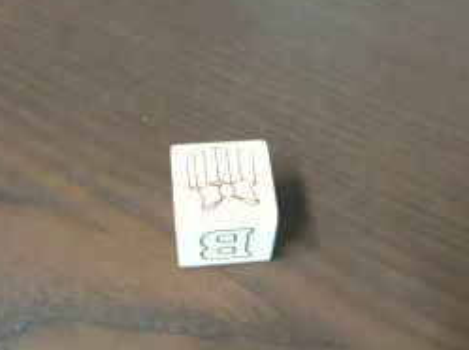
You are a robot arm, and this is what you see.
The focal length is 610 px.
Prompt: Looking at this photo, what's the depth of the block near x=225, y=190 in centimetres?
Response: 18.3 centimetres

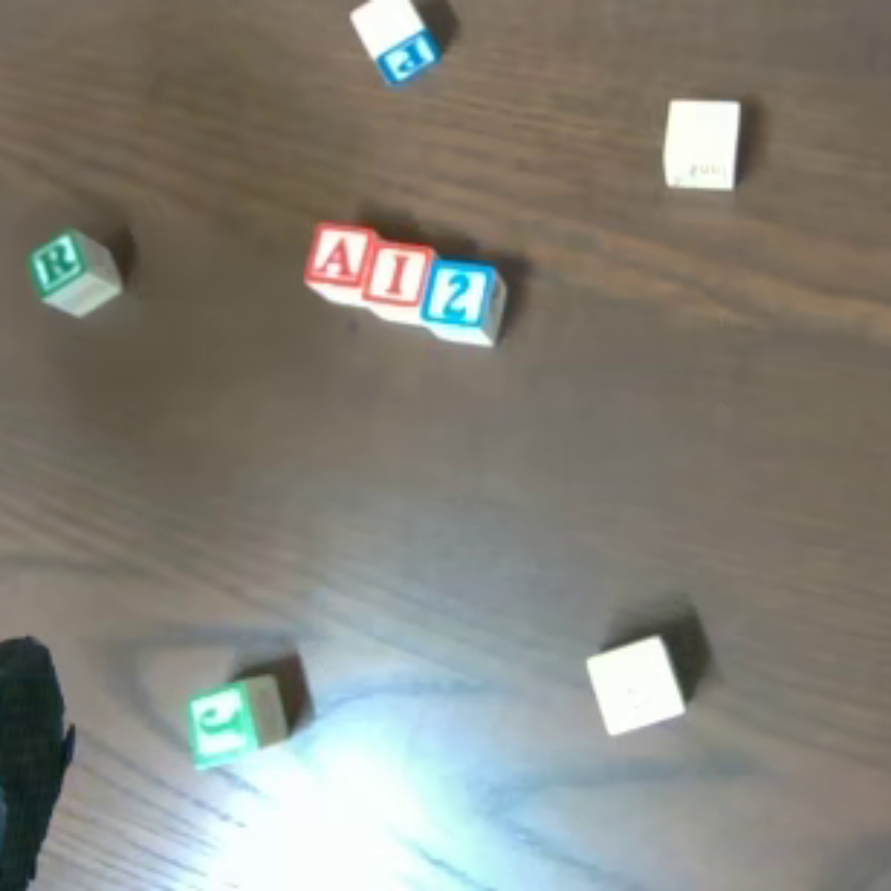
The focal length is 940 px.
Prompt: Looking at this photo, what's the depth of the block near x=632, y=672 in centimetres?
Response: 36.4 centimetres

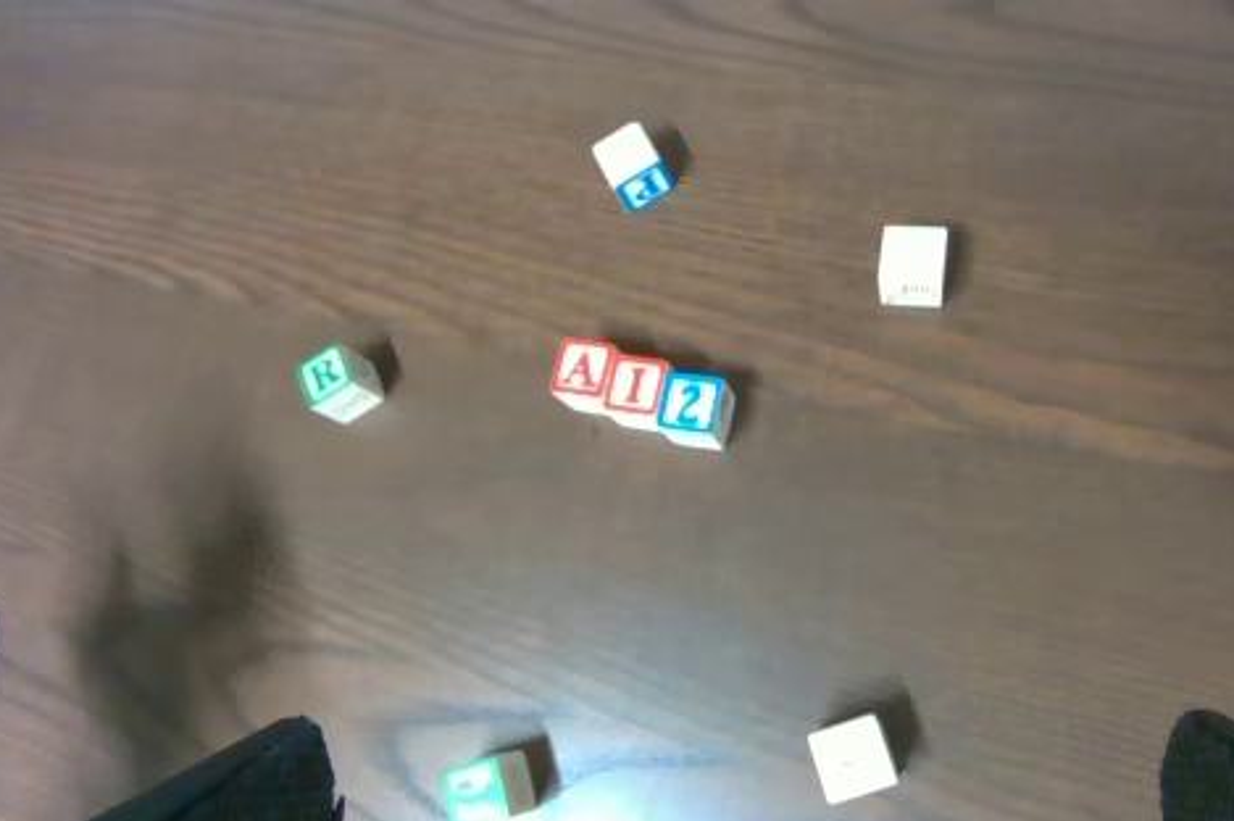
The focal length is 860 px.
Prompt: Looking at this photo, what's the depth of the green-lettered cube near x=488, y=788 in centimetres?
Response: 39.4 centimetres

